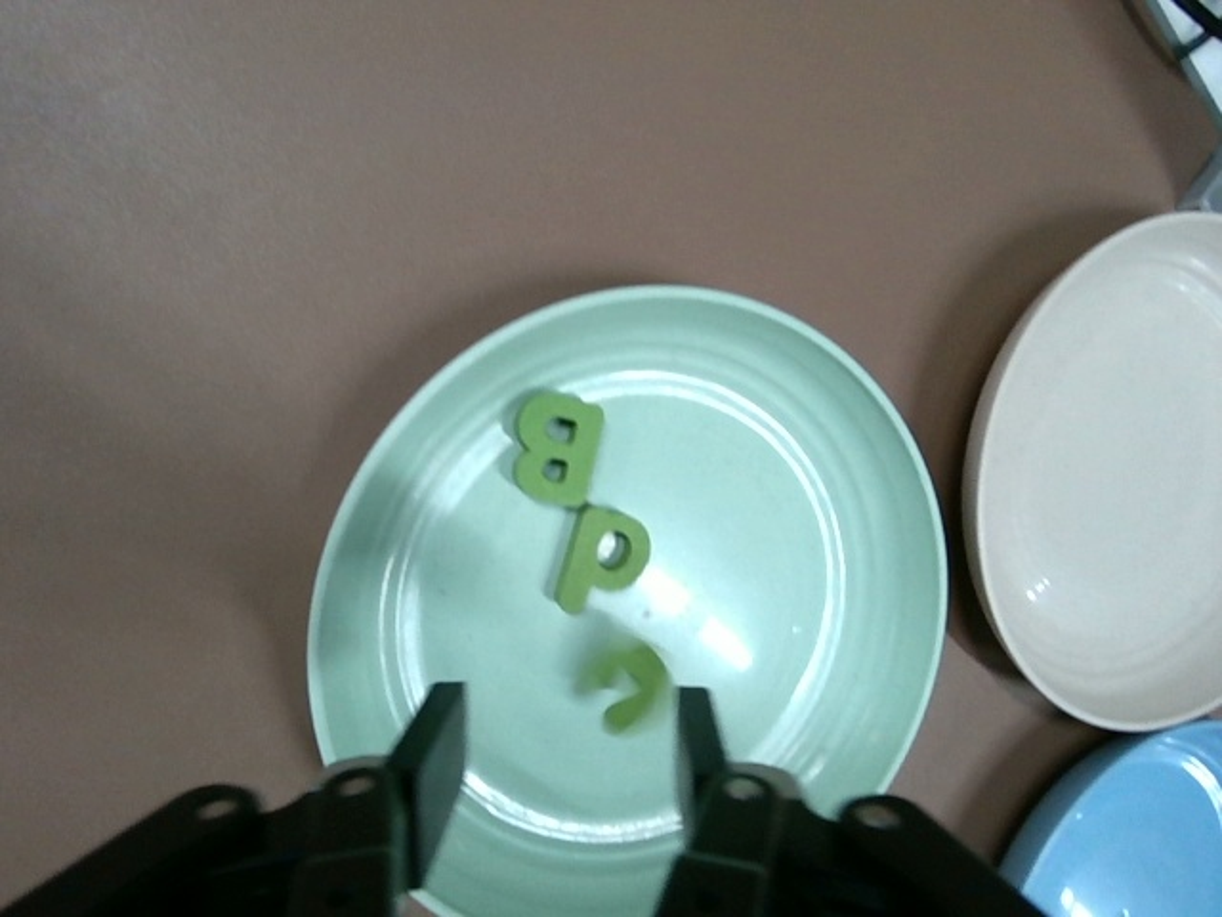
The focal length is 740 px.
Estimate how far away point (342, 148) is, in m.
0.199
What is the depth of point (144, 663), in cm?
19.4
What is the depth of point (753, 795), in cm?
11.4
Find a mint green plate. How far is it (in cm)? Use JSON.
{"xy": [842, 499], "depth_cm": 24.8}
